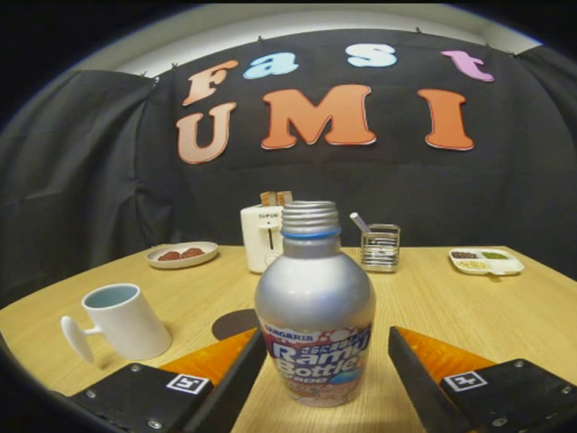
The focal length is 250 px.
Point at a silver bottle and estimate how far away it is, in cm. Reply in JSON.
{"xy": [314, 293], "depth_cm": 12.1}
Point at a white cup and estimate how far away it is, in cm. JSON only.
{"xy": [131, 327], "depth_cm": 19.1}
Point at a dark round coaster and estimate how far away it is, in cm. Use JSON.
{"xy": [240, 320], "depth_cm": 32.2}
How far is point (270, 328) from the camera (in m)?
0.13
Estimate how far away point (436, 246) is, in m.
0.75
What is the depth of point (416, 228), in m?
0.75
